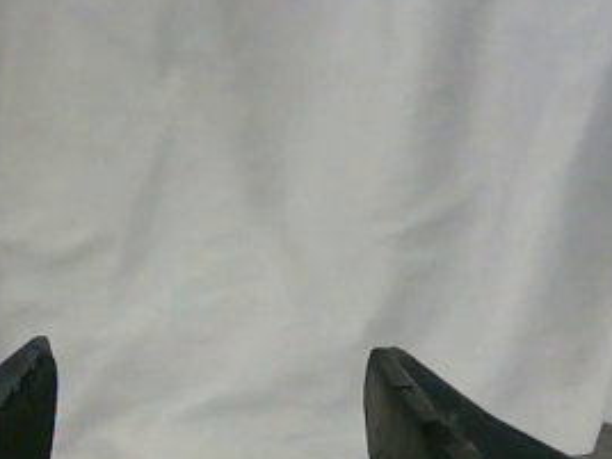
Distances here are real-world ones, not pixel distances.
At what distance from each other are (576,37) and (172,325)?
0.156 m

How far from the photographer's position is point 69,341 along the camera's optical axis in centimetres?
28.8

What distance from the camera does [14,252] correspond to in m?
0.275

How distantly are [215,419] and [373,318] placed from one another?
0.064 m

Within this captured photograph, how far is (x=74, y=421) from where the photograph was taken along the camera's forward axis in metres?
0.290

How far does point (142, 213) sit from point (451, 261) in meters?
0.103

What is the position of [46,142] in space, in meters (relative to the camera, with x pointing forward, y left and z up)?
(0.266, 0.078, 0.026)

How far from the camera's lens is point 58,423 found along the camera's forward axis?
0.286 metres

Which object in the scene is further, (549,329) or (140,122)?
(549,329)

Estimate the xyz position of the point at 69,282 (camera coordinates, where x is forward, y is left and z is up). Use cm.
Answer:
(28.1, 7.6, -1.7)

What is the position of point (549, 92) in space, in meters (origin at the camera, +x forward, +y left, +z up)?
(0.288, -0.076, 0.043)

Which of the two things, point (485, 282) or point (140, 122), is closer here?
point (140, 122)

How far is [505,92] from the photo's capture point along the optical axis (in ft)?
0.937

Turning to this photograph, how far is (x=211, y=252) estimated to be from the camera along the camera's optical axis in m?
0.287

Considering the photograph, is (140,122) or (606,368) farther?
(606,368)

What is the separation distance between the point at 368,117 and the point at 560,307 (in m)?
0.097

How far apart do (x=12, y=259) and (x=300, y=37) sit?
0.112 meters

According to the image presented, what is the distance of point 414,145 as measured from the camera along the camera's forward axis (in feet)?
0.939

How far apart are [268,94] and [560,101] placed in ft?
0.305

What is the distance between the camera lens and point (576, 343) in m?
0.317

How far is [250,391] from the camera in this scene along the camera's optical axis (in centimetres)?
30.4
